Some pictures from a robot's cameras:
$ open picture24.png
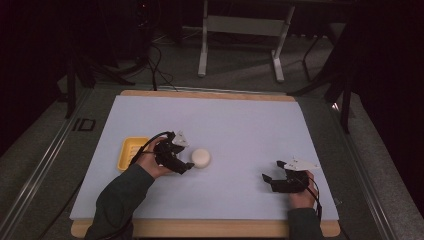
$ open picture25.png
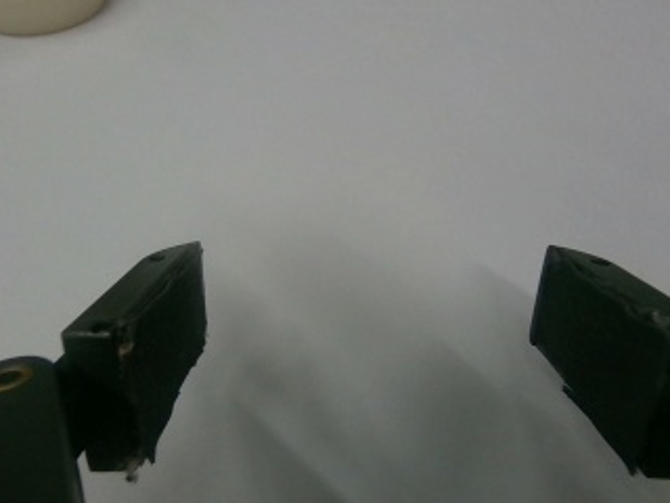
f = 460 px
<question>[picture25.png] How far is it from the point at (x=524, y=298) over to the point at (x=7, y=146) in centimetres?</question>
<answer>About 19.0 centimetres, straight-line.</answer>
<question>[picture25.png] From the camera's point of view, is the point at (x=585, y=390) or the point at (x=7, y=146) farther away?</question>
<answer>The point at (x=7, y=146) is the farther one.</answer>
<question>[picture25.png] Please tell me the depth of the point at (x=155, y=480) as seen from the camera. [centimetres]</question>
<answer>Estimated at 10.4 centimetres.</answer>
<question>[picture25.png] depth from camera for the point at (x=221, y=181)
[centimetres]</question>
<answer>About 16.0 centimetres.</answer>
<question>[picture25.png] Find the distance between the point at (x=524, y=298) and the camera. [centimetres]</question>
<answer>Roughly 13.6 centimetres from the viewpoint.</answer>
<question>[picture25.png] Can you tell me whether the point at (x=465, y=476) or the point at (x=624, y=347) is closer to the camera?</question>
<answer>The point at (x=624, y=347) is the nearer one.</answer>
